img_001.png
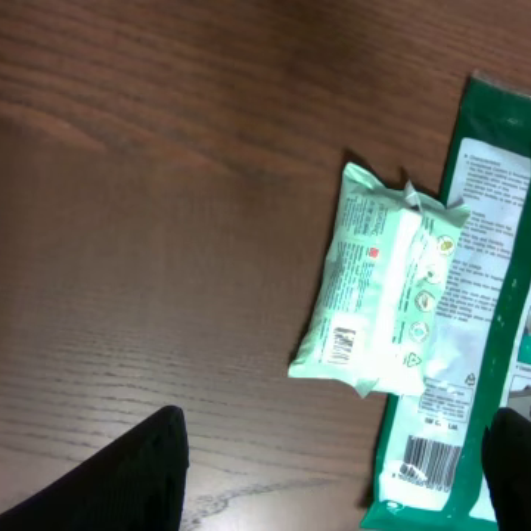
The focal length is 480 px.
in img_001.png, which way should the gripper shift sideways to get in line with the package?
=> Right
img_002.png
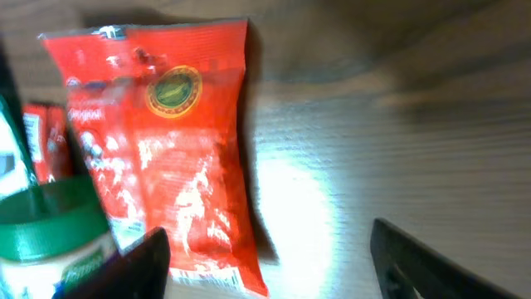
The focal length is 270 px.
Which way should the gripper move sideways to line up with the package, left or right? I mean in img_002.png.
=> Left
